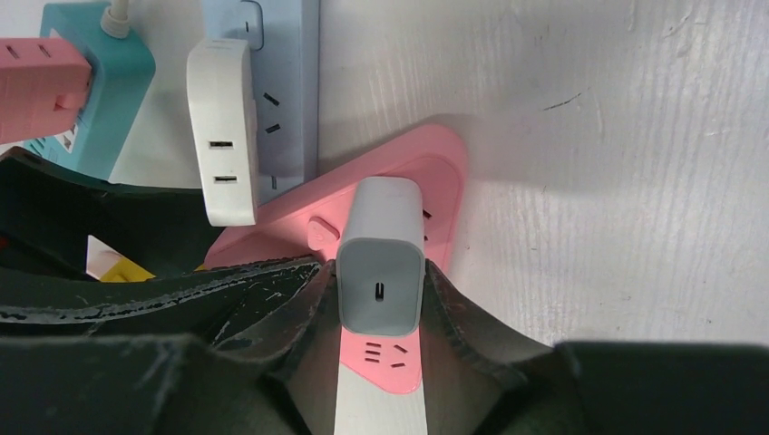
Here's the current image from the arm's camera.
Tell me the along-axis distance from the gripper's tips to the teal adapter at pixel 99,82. 11.7 cm
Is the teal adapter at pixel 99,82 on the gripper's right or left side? left
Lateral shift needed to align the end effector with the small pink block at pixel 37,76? 16.8 cm left
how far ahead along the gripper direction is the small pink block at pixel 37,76 9.5 cm
